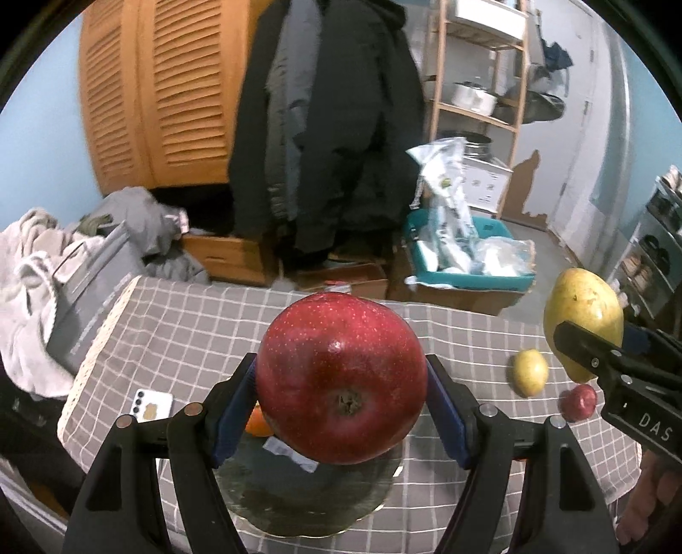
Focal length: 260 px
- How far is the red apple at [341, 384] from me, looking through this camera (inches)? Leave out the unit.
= 2.9
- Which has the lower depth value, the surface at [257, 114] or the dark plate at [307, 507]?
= dark plate at [307, 507]
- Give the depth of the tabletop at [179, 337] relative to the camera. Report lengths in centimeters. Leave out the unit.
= 39.2
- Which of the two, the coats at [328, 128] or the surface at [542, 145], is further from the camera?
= surface at [542, 145]
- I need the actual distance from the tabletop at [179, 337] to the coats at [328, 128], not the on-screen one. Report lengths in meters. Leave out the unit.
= 0.491
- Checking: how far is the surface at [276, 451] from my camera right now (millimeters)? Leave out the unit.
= 282
